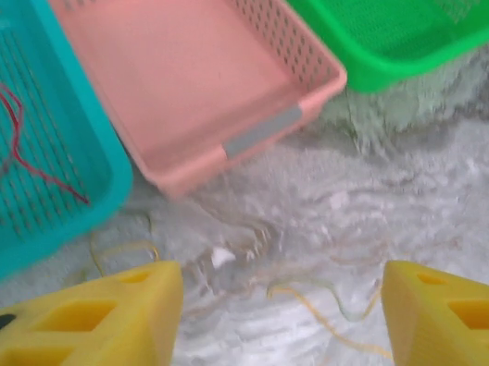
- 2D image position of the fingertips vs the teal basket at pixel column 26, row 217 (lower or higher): lower
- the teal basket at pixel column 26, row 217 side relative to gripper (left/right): left
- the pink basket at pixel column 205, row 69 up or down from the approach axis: down
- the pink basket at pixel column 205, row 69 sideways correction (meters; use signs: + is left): 0.090
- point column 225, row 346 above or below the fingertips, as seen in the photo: below
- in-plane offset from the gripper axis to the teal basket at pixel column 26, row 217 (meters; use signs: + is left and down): [0.233, 0.131]
